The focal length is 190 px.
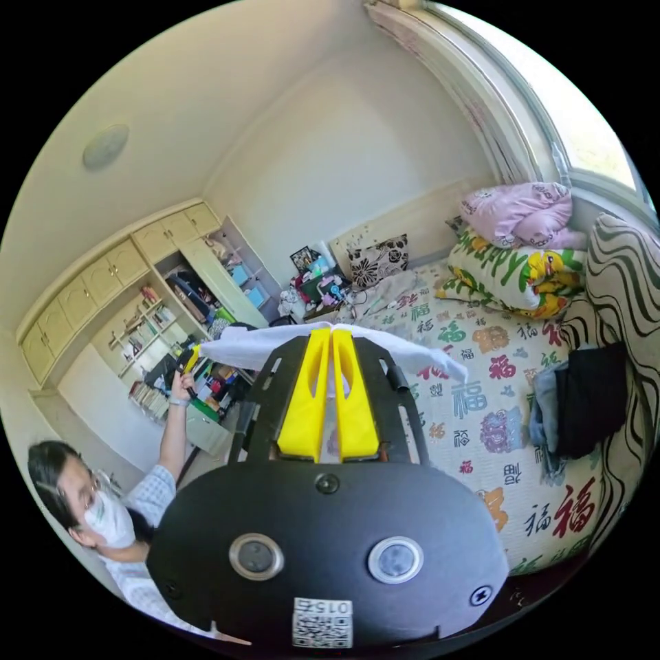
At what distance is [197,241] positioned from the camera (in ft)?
7.92

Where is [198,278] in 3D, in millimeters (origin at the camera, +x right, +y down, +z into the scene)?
(-2084, -915, 2627)

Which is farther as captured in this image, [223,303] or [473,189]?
[223,303]

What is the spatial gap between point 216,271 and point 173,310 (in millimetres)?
911

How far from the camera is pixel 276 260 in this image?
294.1 cm

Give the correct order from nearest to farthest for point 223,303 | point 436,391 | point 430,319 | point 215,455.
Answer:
1. point 436,391
2. point 430,319
3. point 215,455
4. point 223,303

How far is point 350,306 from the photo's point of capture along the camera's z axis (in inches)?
81.20

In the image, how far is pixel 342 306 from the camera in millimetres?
2271

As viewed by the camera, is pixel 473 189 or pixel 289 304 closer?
pixel 473 189

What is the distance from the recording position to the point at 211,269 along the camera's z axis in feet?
8.59

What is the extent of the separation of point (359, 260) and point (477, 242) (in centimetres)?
130.2

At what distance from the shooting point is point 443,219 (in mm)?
1622

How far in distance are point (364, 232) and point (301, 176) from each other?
1089mm

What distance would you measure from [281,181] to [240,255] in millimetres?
1550

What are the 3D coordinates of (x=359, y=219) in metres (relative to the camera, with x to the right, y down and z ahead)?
(0.397, -1.420, 2.106)

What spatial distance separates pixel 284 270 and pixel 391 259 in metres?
1.79

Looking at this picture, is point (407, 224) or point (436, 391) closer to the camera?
point (436, 391)

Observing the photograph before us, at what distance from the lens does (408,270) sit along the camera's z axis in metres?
1.85

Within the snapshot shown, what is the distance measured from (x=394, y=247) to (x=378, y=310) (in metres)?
0.77

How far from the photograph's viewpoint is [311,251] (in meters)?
2.58

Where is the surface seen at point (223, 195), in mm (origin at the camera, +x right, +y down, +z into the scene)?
(-1668, -2245, 2351)

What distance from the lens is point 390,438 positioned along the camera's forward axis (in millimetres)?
60

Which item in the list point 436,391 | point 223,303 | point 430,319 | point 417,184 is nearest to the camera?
point 436,391
